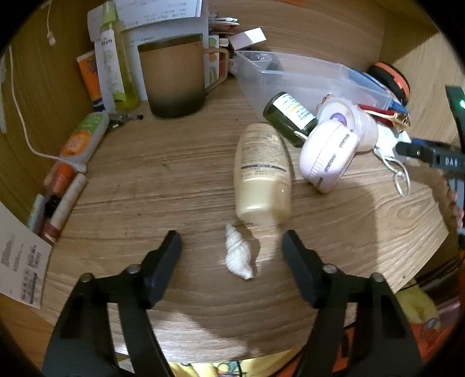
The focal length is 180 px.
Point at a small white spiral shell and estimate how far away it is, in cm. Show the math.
Location: (237, 255)
Edges: (226, 252), (250, 249)
Size in the image = √((250 − 226)² + (252 − 249)²) = 24 px
Real size ≈ 1.6 cm
Distance = focal length × real size ÷ size in the image = 180 × 1.6 ÷ 24 = 12.0 cm
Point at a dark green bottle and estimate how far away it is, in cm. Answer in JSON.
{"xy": [287, 115], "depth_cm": 16.6}
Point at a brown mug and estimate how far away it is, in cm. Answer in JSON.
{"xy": [174, 78], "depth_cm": 18.0}
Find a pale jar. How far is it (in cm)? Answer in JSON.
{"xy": [356, 122], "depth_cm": 14.1}
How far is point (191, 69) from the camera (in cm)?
18.3
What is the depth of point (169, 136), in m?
0.202
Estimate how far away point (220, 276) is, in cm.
10.9
